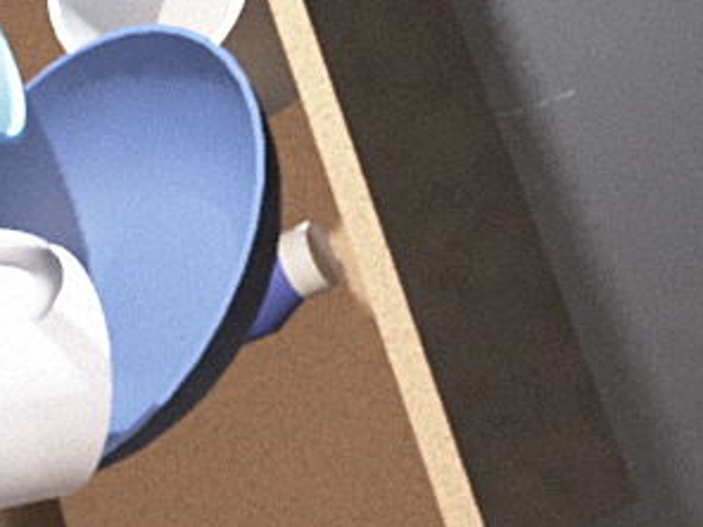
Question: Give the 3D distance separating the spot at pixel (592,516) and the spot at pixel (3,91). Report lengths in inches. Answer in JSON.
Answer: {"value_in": 11.2}

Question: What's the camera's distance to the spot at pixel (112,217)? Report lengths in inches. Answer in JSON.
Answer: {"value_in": 21.4}

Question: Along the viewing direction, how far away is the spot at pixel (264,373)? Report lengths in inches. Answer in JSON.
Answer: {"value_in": 23.1}

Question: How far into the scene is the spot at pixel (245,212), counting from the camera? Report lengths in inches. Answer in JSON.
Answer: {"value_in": 19.6}

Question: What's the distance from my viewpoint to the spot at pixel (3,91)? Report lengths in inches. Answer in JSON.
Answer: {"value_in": 20.9}

